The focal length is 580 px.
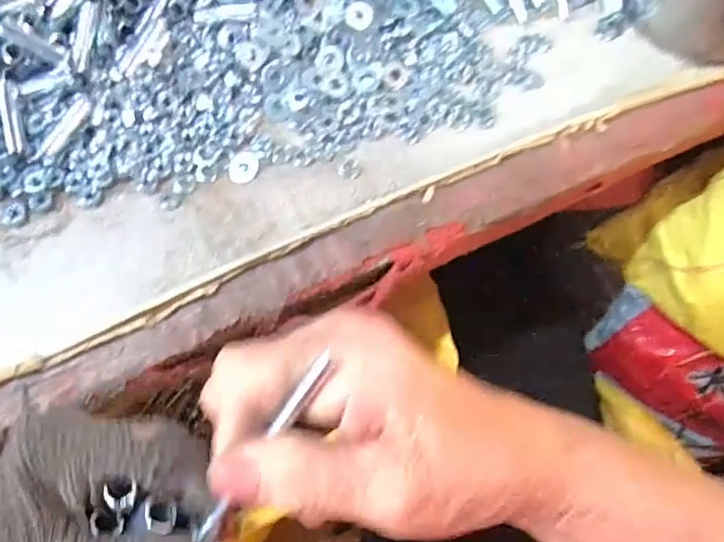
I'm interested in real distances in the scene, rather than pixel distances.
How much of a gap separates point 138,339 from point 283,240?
0.343 feet

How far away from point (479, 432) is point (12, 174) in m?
0.311

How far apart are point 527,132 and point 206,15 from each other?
0.731 feet

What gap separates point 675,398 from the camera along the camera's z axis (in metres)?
0.554

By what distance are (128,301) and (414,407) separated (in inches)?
8.18

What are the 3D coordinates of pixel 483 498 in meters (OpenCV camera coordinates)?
(0.037, 0.072, 0.189)

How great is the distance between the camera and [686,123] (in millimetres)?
415

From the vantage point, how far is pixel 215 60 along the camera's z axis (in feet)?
1.223

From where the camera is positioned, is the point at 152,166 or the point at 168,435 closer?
the point at 168,435

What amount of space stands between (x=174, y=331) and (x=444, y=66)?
0.821ft

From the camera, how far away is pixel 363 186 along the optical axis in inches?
14.49

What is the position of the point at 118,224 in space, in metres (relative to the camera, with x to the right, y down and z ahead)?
(-0.152, -0.029, 0.340)

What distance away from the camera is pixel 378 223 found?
0.362m

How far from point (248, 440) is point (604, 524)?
13.3 centimetres

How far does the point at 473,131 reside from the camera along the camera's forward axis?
389mm

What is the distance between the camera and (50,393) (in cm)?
30.5

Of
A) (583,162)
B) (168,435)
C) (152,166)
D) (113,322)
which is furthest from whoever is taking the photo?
(583,162)

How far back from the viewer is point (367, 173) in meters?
0.372

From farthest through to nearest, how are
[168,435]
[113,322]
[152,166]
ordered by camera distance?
[152,166]
[113,322]
[168,435]

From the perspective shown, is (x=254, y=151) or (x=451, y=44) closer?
(x=254, y=151)

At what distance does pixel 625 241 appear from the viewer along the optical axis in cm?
51.0

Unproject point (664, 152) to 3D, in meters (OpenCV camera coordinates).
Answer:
(0.191, -0.076, 0.405)
